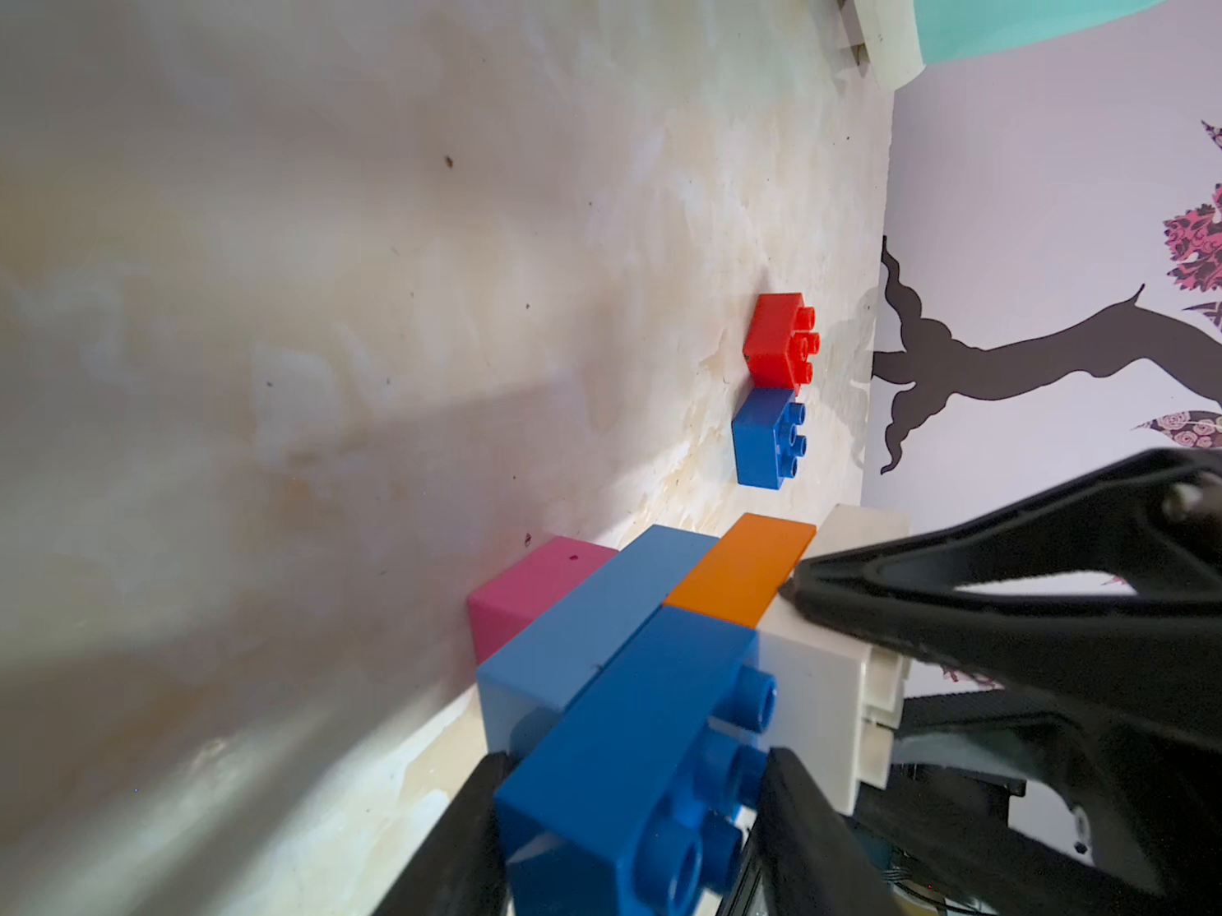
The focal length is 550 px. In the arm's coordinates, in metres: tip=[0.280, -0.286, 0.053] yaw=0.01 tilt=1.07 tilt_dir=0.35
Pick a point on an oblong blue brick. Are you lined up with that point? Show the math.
Oblong blue brick: pixel (628, 726)
Where the gripper would land if lowered vertically: (458, 713)
Offset right in the image ≈ -0.010 m (measured in the arm's xy plane; from this camera angle, the point appears right of the landing spot)
Offset up in the image ≈ 0.017 m (measured in the arm's xy plane; from this camera angle, the point appears below the landing spot)
Image right, in the arm's axes = (cos(yaw), sin(yaw)) = (cos(0.01), sin(0.01)) = (1.000, 0.010)
Image up, in the arm's axes = (-sin(yaw), cos(yaw)) = (-0.010, 1.000)
Move = offset right * image right + offset up * image up = -0.010 * (1.000, 0.010) + 0.017 * (-0.010, 1.000) = (-0.010, 0.017) m
New position = tip + move = (0.280, -0.286) + (-0.010, 0.017) = (0.270, -0.269) m
Distance to move = sqrt((-0.010)^2 + 0.017^2) = 0.01972 m
Lined up (within 0.02 m)? 0.01972 < 0.02, so yes
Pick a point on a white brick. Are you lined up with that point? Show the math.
White brick: pixel (818, 682)
Where the gripper would land if lowered vertically: (458, 713)
Offset right in the image ≈ 0.022 m
Offset up in the image ≈ 0.014 m
Image right, in the arm's axes = (cos(yaw), sin(yaw)) = (cos(0.01), sin(0.01)) = (1.000, 0.010)
Image up, in the arm's axes = (-sin(yaw), cos(yaw)) = (-0.010, 1.000)
Move = offset right * image right + offset up * image up = 0.022 * (1.000, 0.010) + 0.014 * (-0.010, 1.000) = (0.022, 0.014) m
New position = tip + move = (0.280, -0.286) + (0.022, 0.014) = (0.302, -0.272) m
Distance to move = sqrt(0.022^2 + 0.014^2) = 0.026 m
Lined up (within 0.02 m)? 0.026 >= 0.02, so no
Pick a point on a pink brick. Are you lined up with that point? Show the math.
Pink brick: pixel (531, 580)
Where the gripper would land if lowered vertically: (458, 713)
Offset right in the image ≈ 0.014 m
Offset up in the image ≈ 0.024 m
Image right, in the arm's axes = (cos(yaw), sin(yaw)) = (cos(0.01), sin(0.01)) = (1.000, 0.010)
Image up, in the arm's axes = (-sin(yaw), cos(yaw)) = (-0.010, 1.000)
Move = offset right * image right + offset up * image up = 0.014 * (1.000, 0.010) + 0.024 * (-0.010, 1.000) = (0.014, 0.024) m
New position = tip + move = (0.280, -0.286) + (0.014, 0.024) = (0.294, -0.262) m
Distance to move = sqrt(0.014^2 + 0.024^2) = 0.028 m
Lined up (within 0.02 m)? 0.028 >= 0.02, so no
